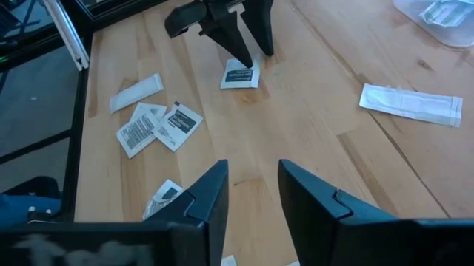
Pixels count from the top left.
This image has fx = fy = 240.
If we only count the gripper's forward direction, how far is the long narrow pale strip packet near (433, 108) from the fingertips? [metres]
0.141 m

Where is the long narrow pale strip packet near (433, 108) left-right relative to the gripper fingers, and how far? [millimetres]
191 mm right

